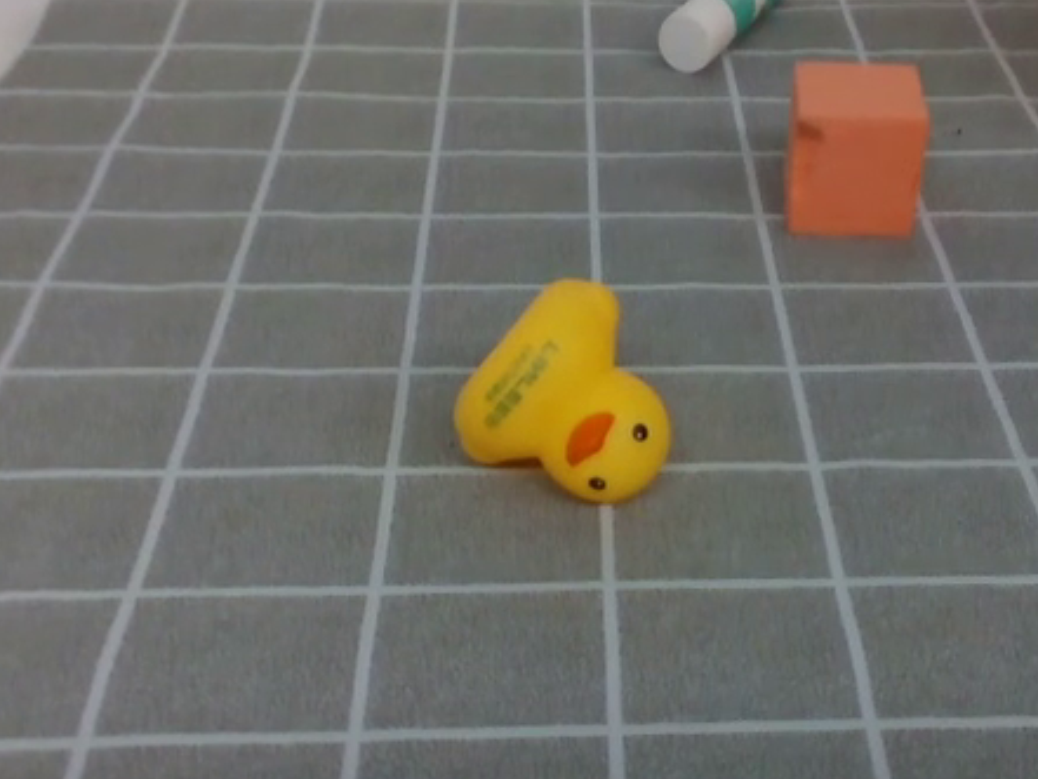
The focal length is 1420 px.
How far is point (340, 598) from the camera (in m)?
0.30
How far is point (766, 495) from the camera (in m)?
0.33
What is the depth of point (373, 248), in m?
0.40
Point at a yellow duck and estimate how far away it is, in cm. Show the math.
Position in the image: (549, 398)
Endpoints: (502, 342), (658, 470)
Apparent span = √((658 - 502)² + (470 - 342)²) = 202 px
True span ≈ 4.5 cm
Distance from the camera = focal length × true span / apparent span = 1420 × 4.5 / 202 = 31.6 cm
